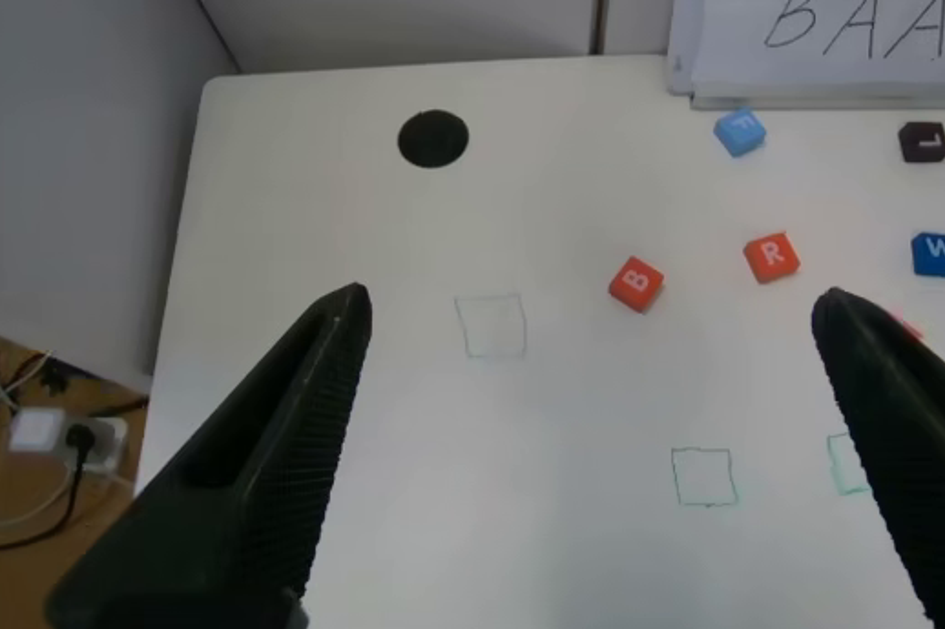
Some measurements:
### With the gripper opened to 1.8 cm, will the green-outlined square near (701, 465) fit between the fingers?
No

